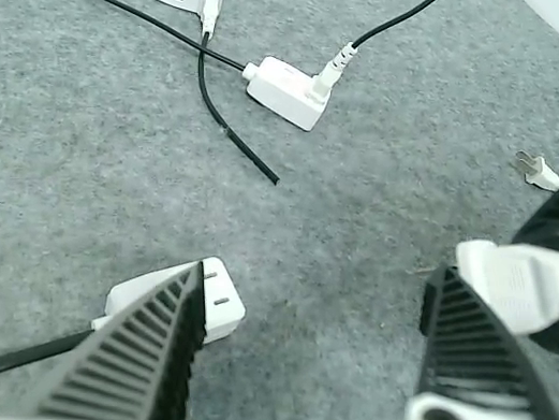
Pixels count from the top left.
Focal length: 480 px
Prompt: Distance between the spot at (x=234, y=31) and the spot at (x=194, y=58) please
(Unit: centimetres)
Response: Roughly 5.7 cm.

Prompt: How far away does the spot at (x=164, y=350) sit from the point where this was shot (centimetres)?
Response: 9.5 cm.

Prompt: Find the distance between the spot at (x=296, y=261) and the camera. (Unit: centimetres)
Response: Depth: 25.4 cm.

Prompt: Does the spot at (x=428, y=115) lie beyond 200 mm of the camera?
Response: Yep

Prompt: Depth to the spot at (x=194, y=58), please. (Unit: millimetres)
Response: Estimated at 328 mm.

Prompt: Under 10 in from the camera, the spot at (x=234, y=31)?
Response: Nope

